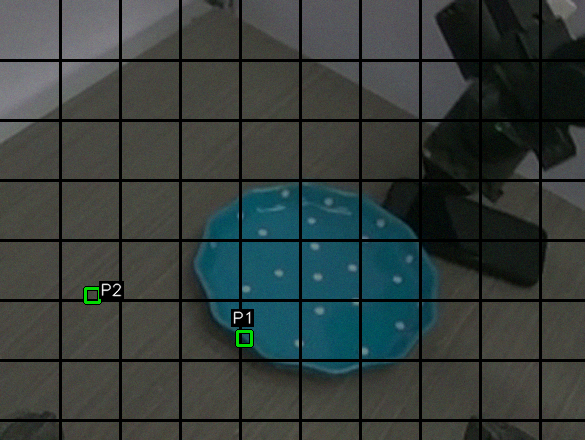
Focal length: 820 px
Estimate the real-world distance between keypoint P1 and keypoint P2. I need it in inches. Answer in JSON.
{"answer_in": 4.9}

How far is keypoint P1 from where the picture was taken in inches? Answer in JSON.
{"answer_in": 23.9}

